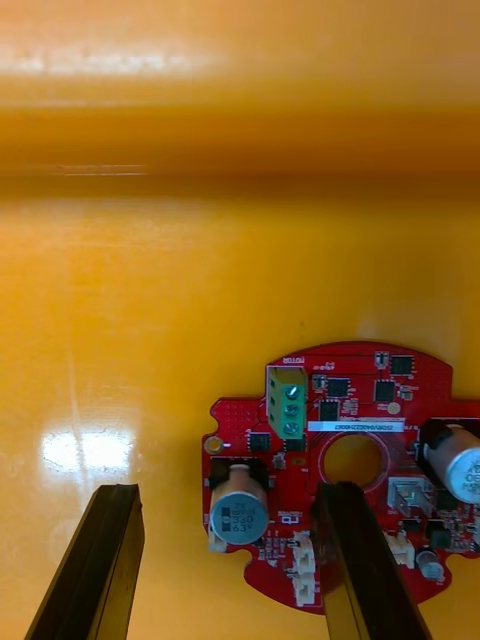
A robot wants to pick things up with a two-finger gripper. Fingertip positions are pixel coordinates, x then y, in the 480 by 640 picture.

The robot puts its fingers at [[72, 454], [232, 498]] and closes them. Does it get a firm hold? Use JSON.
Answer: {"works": false, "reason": "finger_hits_object"}

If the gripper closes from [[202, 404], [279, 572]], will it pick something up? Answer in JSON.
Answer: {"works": true}

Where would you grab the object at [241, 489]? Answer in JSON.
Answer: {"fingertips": [[190, 475], [287, 508]]}

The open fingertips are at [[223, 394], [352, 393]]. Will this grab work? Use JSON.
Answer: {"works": true}

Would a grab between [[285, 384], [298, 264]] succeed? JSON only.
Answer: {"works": false, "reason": "finger_hits_object"}

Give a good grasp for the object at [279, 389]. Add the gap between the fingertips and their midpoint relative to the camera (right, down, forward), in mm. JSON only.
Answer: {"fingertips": [[228, 393], [346, 396]], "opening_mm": 33, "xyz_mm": [16, 24, 112]}

